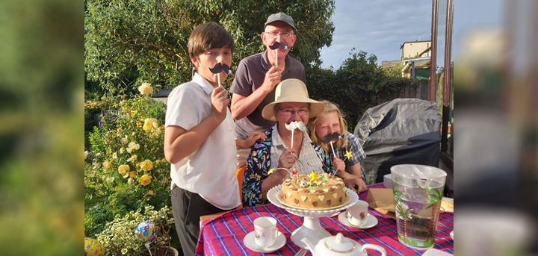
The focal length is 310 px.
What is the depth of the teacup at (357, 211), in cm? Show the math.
Edges: (358, 200), (358, 226)
True span ≈ 11.8 cm
Span in pixels = 226 - 200 = 26 px
Depth = focal length × true span / span in pixels = 310 × 11.8 / 26 = 140.7 cm
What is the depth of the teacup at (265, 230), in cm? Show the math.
Edges: (265, 216), (265, 248)
True span ≈ 12.3 cm
Span in pixels = 248 - 216 = 32 px
Depth = focal length × true span / span in pixels = 310 × 12.3 / 32 = 119.2 cm
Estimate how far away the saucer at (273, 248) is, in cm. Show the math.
Edges: (243, 241), (286, 242)
True span ≈ 17.2 cm
Span in pixels = √((286 - 243)² + (242 - 241)²) = 43 px
Depth = focal length × true span / span in pixels = 310 × 17.2 / 43 = 124.0 cm
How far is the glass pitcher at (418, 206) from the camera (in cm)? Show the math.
Edges: (418, 164), (418, 249)
True span ≈ 31.8 cm
Span in pixels = 249 - 164 = 85 px
Depth = focal length × true span / span in pixels = 310 × 31.8 / 85 = 116.0 cm
